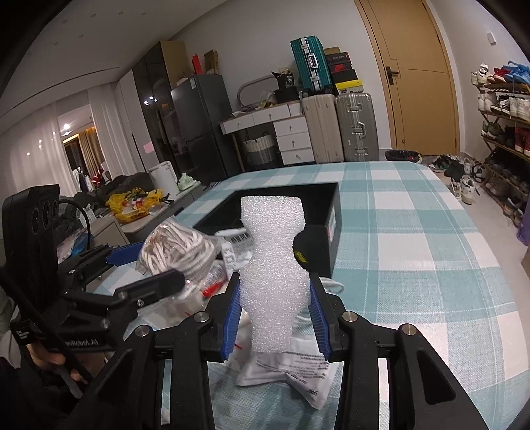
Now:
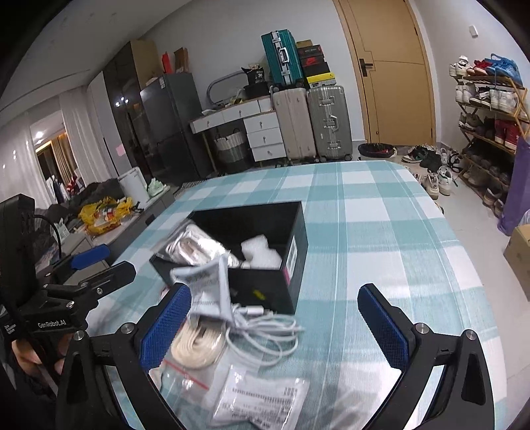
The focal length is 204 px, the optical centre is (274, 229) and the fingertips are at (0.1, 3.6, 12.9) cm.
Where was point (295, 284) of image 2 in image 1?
[333, 251]
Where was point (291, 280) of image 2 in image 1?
[331, 244]
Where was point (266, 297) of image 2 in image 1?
[307, 260]
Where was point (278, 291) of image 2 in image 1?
[319, 253]
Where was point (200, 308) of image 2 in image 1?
[244, 265]
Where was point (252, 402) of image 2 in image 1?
[288, 360]
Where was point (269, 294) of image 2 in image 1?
[310, 257]
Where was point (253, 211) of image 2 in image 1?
[295, 190]
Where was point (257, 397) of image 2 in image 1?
[293, 355]
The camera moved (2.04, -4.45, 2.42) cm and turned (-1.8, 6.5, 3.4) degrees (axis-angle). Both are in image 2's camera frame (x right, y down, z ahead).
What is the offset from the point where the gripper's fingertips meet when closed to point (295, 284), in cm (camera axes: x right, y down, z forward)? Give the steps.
In image 1: (333, 251)
Lens distortion: small
Corrected for the turn = (333, 251) rotated by (1.8, -6.5, -3.4) degrees = (309, 241)
Disparity in y = 241 - 284 = -43 px
Pixels from centre = 241 - 229 = 12 px
Depth = (focal length * move down - pixels from centre * move ahead) / disparity = (204 * (-4.45) - 12 * 2.42) / (-43) = (-907.8 - 29.04) / (-43) = -936.84 / (-43) = 21.8 cm
Right of the camera: about 2.3 cm
Down from the camera: about 6.1 cm
From the fingertips = (right, down, depth) - fingertips = (2.3, 6.1, 21.8) - (0.1, 3.6, 12.9) = (2.2, 2.5, 8.9) cm
Is that point where the fingertips would close? no
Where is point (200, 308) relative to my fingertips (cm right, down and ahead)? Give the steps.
In image 1: (244, 265)
Lens distortion: too large to triangulate
Estimated depth: about 17.4 cm
Right of the camera: about -7.0 cm
Down from the camera: about 7.5 cm
From the fingertips = (right, down, depth) - fingertips = (-7.0, 7.5, 17.4) - (0.1, 3.6, 12.9) = (-7.1, 3.9, 4.5) cm
Is that point where the fingertips would close? no
